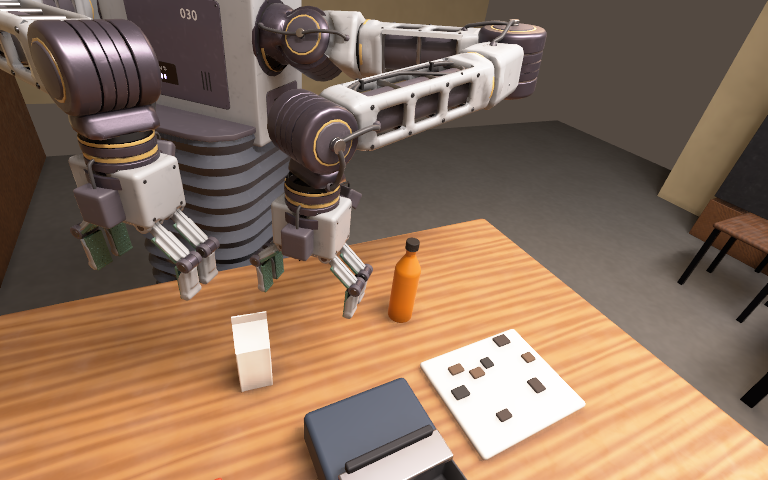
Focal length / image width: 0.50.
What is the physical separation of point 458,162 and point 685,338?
2.209 m

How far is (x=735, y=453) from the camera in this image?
624 millimetres

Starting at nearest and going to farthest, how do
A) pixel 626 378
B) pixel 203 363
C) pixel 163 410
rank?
1. pixel 163 410
2. pixel 203 363
3. pixel 626 378

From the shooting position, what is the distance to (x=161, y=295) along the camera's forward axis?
0.763 metres

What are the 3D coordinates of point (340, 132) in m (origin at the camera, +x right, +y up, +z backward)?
(-0.043, 0.107, -0.396)

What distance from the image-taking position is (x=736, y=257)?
109.94 inches

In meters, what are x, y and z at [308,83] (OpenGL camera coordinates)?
(-0.904, 1.873, -4.762)

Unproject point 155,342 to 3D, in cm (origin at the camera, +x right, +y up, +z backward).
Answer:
(-38.7, -17.4, -67.4)

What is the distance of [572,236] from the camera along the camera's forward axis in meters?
2.804

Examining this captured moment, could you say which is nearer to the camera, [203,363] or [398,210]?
[203,363]

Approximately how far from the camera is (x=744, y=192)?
2704mm

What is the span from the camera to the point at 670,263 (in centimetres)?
265.6

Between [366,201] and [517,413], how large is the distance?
2352 millimetres

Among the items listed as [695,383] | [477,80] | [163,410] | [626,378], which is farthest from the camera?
[695,383]

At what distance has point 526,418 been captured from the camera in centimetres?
62.0

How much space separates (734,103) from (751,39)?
16.88 inches

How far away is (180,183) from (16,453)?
43.1cm

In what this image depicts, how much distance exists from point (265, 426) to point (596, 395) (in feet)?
1.799

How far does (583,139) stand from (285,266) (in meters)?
4.756

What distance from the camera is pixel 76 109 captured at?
324 mm

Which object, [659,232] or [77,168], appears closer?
[77,168]

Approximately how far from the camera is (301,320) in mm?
751

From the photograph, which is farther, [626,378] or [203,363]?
[626,378]
